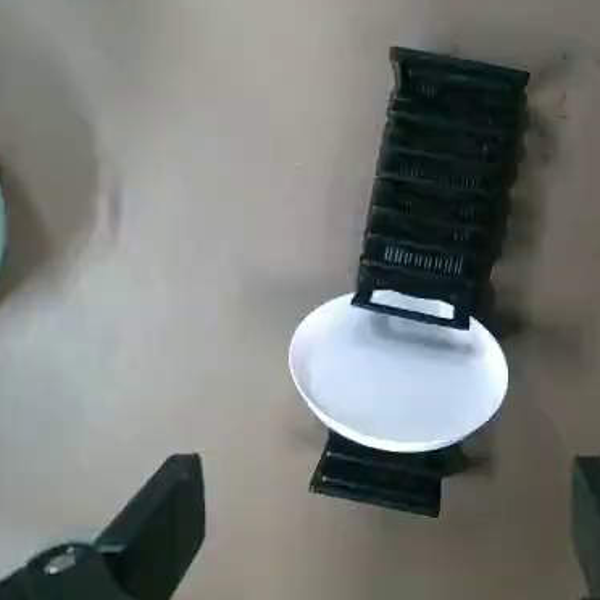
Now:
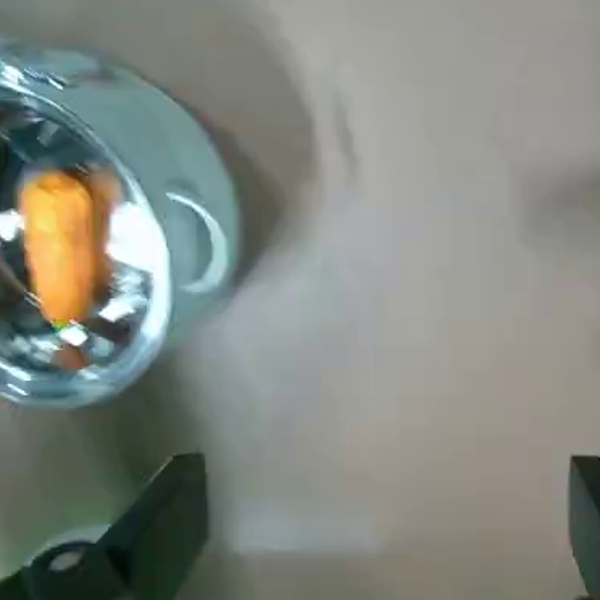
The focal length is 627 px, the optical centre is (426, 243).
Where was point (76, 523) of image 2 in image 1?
out of view
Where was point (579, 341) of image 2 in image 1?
[268, 420]
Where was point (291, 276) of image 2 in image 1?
[40, 311]
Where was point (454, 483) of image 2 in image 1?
hidden
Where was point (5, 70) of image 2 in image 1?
out of view
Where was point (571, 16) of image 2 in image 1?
[304, 161]
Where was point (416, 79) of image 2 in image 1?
[181, 177]
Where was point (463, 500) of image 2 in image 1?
hidden
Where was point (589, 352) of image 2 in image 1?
[274, 432]
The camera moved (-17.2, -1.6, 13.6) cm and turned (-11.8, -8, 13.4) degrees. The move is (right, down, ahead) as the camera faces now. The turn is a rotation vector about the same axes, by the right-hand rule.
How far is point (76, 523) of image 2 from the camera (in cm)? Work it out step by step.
Same point in image 1: out of view, so can't triangulate
Estimated depth ≈ 68.8 cm
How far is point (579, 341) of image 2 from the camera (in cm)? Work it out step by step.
Same point in image 1: (268, 420)
Lens distortion: small
Corrected for the turn = (268, 420) rotated by (11.8, 8, -13.4) degrees = (390, 305)
Shift in x = 390 − 579 = -189 px
Pixels from centre = 390 − 426 = -36 px
Depth = (focal length × move right − pixels from centre × move ahead) / shift = (627 × (-17.2) − (-36) × 13.6) / (-189) = (-10784.4 − (-489.6)) / (-189) = -10294.8 / (-189) = 54.5 cm
